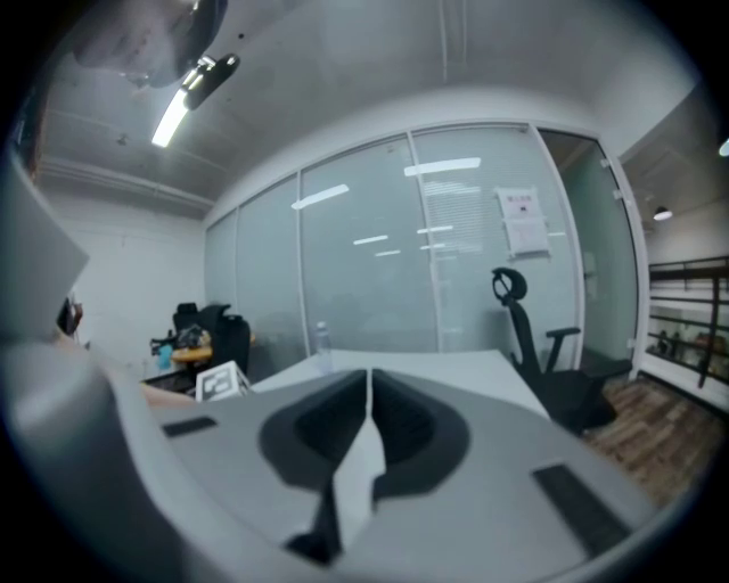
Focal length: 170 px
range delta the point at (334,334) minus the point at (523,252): 45.6 cm.
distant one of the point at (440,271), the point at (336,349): The point at (336,349).
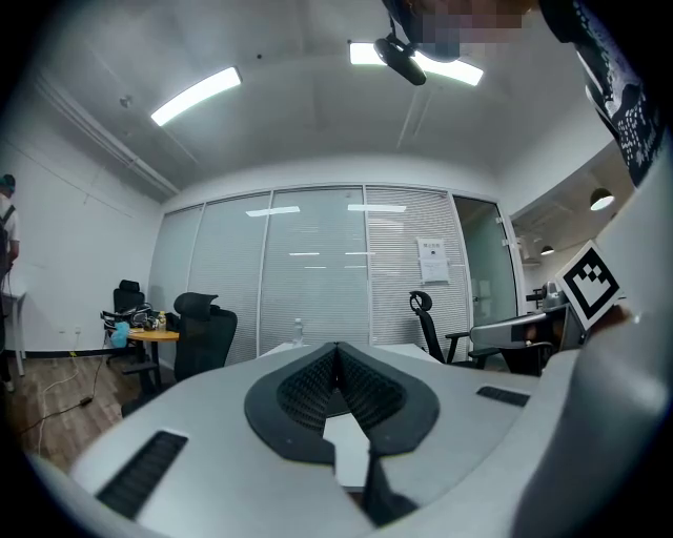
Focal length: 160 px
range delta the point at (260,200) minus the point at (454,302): 37.5 cm.
